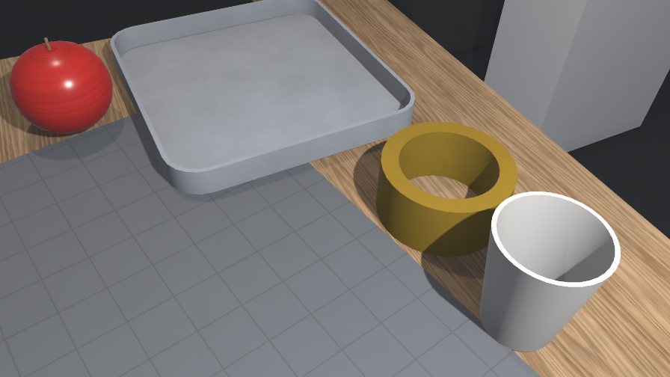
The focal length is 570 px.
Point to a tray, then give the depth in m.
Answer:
(256, 91), 0.566 m

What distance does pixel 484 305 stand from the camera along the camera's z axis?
373mm

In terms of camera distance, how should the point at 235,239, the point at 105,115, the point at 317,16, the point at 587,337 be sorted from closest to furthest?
the point at 587,337
the point at 235,239
the point at 105,115
the point at 317,16

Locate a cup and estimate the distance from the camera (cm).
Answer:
[547,251], 37.8 cm

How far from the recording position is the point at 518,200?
1.161 ft

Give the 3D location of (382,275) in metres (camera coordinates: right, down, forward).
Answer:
(0.034, 0.063, 0.413)

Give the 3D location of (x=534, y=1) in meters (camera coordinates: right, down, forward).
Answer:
(0.466, -0.438, 1.338)

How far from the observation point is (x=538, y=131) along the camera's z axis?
54.3 centimetres

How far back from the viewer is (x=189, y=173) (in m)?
0.449

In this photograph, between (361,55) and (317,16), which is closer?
(361,55)

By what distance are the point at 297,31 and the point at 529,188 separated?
0.320 metres

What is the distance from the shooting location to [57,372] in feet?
1.153

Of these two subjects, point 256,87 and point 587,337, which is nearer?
point 587,337

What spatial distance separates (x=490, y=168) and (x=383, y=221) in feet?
0.308

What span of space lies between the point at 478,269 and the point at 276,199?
167 mm

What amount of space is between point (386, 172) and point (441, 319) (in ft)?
0.366

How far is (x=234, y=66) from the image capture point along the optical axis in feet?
1.956

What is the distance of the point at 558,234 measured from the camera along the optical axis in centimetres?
36.8

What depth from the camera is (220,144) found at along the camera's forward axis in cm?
50.6
